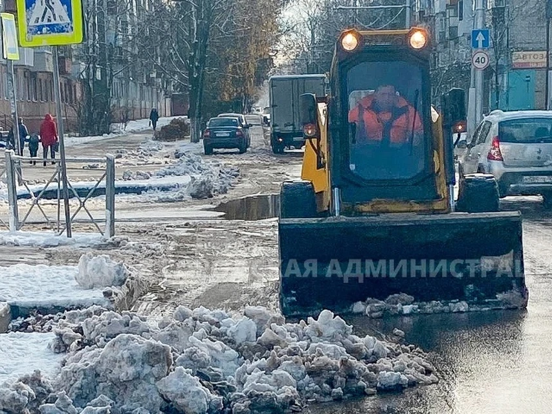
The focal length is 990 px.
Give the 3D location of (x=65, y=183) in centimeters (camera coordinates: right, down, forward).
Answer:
(-277, -31, 1303)

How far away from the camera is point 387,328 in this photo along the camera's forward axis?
7.94 meters

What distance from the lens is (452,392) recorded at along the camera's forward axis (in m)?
6.12

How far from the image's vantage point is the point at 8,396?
543 centimetres

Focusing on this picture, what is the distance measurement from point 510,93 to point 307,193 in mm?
55013

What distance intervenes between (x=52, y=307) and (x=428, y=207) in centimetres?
371

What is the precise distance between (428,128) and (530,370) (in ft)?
12.2

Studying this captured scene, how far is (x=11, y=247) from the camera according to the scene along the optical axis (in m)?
12.8

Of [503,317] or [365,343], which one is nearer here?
[365,343]

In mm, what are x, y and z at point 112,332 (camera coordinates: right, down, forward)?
(-1095, 842, 6632)

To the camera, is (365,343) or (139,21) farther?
(139,21)

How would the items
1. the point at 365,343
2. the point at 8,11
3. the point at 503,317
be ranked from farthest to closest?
the point at 8,11 > the point at 503,317 > the point at 365,343

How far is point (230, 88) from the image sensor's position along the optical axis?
5532cm

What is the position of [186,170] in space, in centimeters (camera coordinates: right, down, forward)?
(-230, -94, 2539)

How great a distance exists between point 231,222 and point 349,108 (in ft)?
21.8

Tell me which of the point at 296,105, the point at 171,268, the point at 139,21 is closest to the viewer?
the point at 171,268

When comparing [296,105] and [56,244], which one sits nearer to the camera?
[56,244]

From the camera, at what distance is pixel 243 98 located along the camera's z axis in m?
63.3

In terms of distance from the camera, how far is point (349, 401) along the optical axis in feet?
19.9

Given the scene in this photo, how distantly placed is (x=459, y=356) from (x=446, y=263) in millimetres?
1683

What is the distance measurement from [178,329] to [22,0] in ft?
23.5

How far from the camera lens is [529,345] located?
23.9ft

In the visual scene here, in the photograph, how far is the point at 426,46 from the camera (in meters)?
9.61
